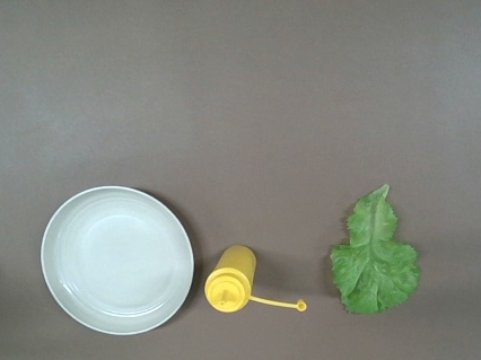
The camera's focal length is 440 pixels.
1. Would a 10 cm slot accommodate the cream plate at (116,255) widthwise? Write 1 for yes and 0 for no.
0
